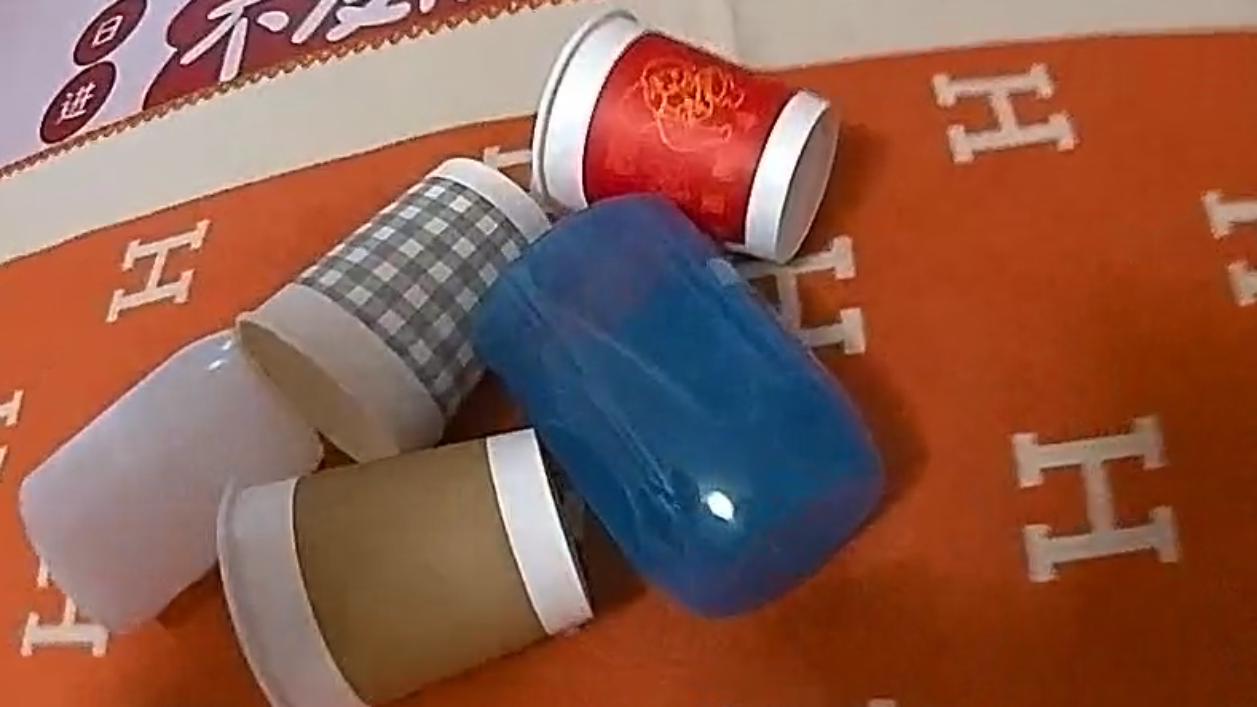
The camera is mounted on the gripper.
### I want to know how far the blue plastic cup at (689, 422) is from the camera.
around 23.4 centimetres

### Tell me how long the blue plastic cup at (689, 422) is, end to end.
around 11.4 centimetres

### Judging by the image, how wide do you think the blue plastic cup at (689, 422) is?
around 6.8 centimetres

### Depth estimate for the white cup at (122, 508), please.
around 28.7 centimetres

